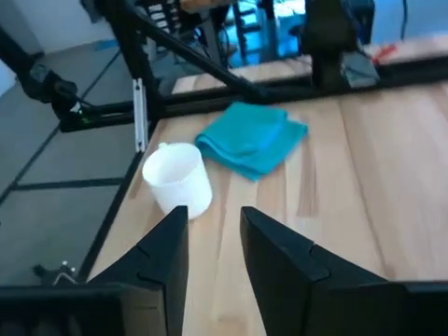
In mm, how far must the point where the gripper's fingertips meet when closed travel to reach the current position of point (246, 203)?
358

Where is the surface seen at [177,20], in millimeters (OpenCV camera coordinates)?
(-261, -829, 1674)

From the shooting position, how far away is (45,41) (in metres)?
4.204

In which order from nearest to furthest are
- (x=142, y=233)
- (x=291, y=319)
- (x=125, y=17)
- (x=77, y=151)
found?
(x=291, y=319) < (x=142, y=233) < (x=125, y=17) < (x=77, y=151)

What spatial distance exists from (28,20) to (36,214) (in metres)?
3.479

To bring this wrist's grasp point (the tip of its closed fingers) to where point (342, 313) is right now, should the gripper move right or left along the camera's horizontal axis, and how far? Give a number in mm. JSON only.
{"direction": "right", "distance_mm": 21}

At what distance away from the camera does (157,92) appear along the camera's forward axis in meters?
0.664

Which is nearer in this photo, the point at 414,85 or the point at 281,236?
the point at 281,236

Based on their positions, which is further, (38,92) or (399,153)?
(38,92)

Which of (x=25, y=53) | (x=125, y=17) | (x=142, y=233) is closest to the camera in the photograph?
(x=142, y=233)

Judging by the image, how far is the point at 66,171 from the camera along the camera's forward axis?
7.301 ft

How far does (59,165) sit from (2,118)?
1.725 metres

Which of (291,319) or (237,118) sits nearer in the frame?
(291,319)

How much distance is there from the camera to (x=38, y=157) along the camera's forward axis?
246.6 centimetres

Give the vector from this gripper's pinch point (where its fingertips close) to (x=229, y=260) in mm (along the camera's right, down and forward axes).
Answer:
(8, 103, 289)

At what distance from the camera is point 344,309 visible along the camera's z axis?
54 mm

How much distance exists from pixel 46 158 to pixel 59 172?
319 mm

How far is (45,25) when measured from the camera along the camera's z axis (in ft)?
13.248

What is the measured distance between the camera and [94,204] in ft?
6.191

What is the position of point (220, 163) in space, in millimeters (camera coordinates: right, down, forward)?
(-7, -8, 539)

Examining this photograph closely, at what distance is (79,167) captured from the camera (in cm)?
222.7

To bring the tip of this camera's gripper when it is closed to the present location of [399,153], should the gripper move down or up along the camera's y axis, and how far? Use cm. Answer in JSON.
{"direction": "up", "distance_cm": 4.0}

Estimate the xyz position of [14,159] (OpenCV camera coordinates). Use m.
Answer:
(-1.904, -0.081, 2.563)

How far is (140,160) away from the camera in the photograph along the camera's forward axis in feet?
1.965

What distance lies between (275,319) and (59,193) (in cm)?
230.5

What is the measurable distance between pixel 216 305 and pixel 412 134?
0.391m

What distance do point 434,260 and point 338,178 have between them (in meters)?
0.152
